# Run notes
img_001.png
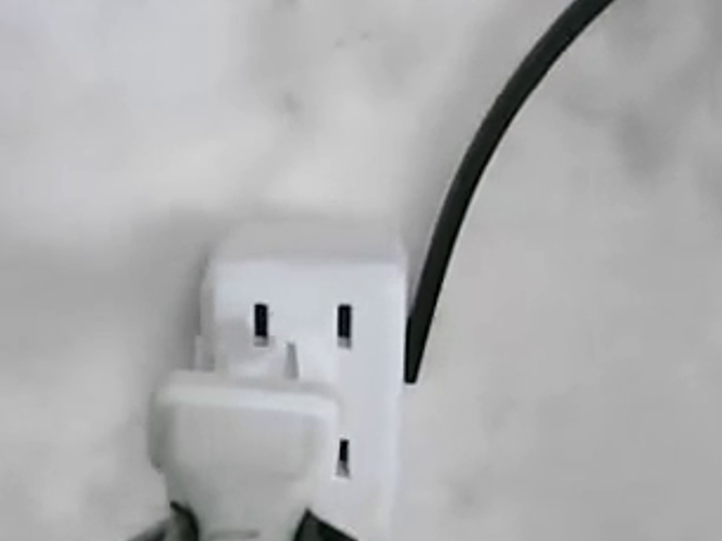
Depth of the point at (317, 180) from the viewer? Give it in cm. About 17.8 cm.
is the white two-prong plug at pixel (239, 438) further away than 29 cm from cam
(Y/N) N.
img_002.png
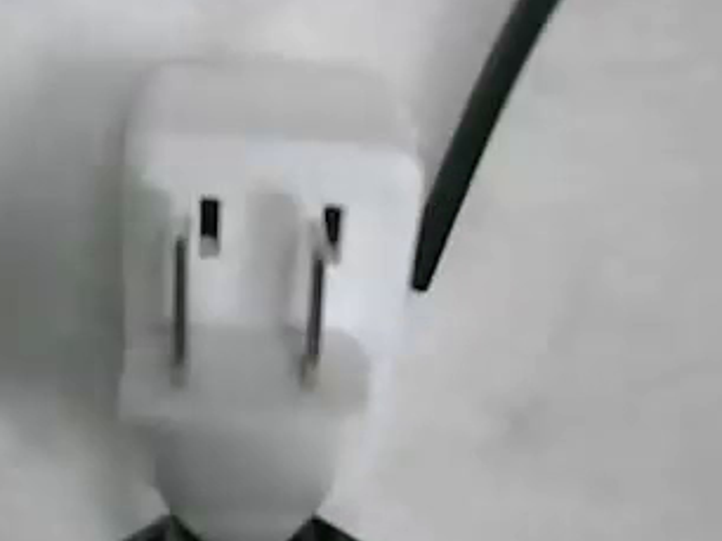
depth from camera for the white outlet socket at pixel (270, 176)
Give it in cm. About 11.7 cm.
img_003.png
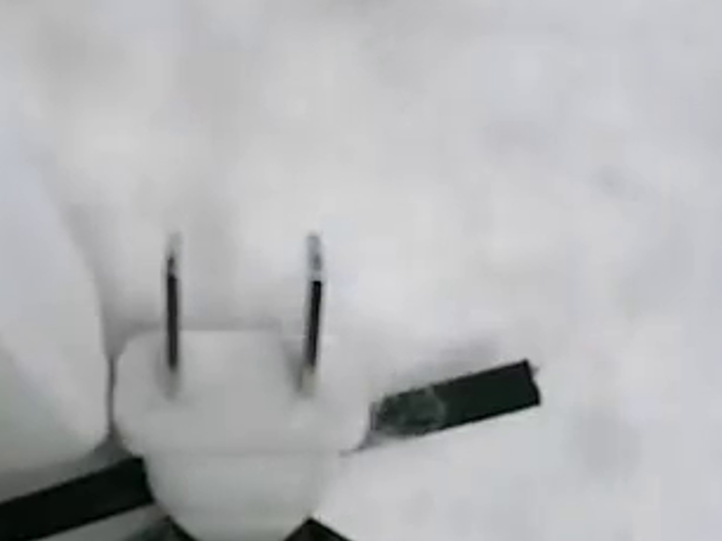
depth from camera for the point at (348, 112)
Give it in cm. About 11.0 cm.
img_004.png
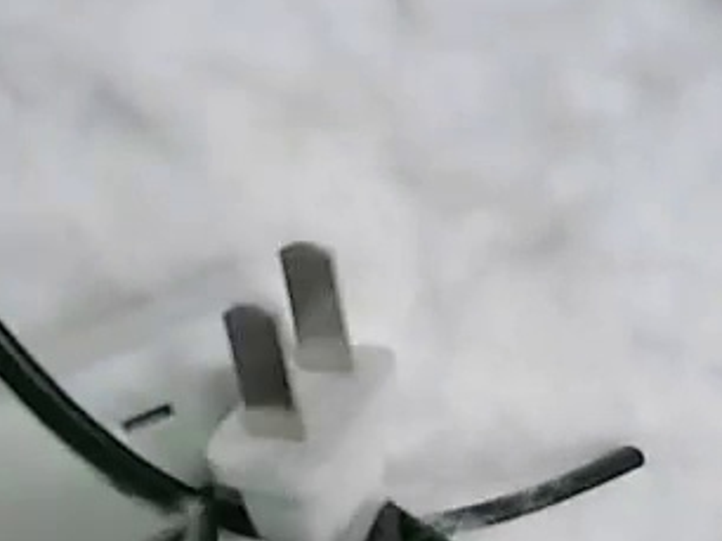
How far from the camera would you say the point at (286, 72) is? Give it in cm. About 14.2 cm.
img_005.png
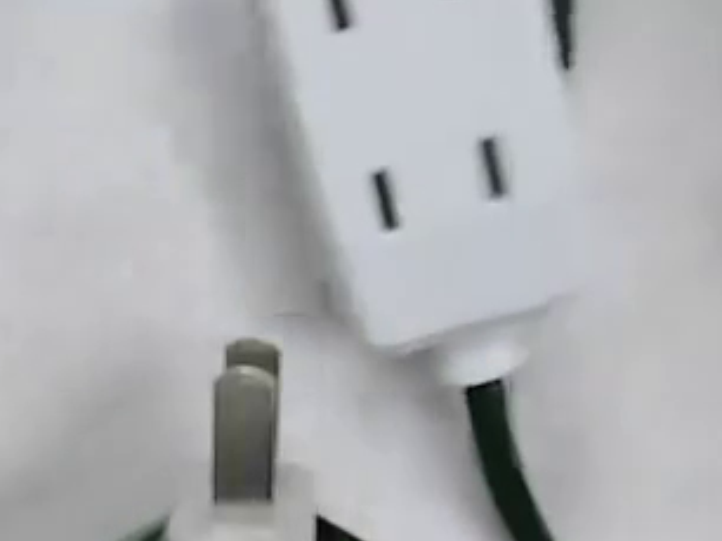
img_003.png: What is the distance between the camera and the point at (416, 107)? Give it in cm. About 11.1 cm.
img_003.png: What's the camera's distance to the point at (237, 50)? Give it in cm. About 10.5 cm.
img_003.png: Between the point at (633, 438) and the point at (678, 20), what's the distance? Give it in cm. About 5.2 cm.
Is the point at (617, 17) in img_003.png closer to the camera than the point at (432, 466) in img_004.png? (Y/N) Y.
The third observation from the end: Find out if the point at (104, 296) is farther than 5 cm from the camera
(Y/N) Y.
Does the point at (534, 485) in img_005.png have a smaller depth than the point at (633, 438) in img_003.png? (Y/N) N.
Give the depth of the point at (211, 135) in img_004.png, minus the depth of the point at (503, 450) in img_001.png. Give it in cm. -5.3 cm.
